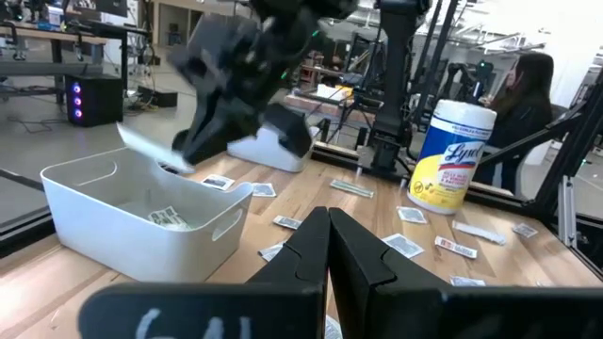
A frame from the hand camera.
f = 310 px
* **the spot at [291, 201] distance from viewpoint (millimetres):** 541
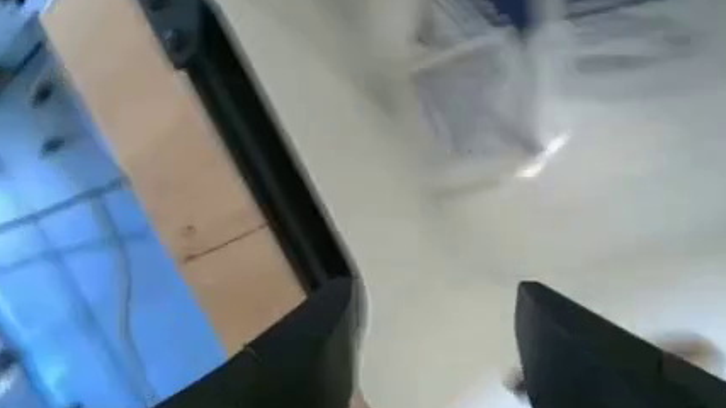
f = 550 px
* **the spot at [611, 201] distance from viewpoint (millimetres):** 186
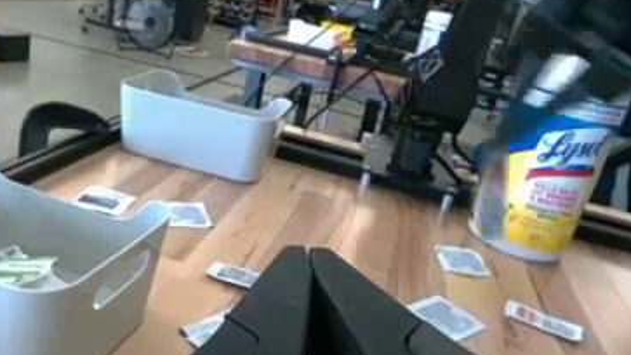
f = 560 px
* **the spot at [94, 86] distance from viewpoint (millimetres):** 3806
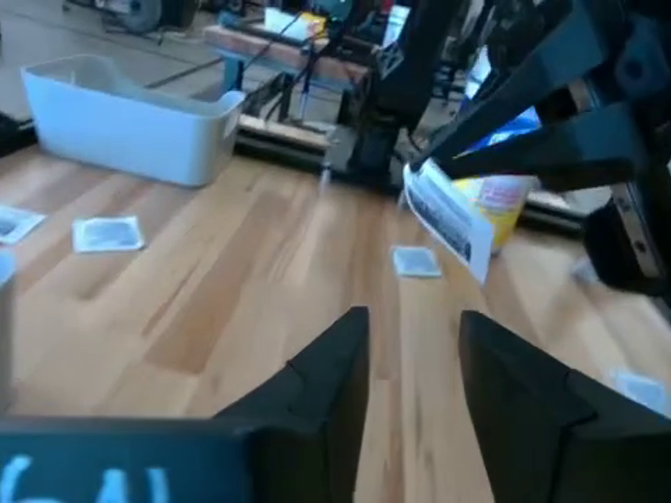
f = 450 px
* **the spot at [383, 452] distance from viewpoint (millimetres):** 269
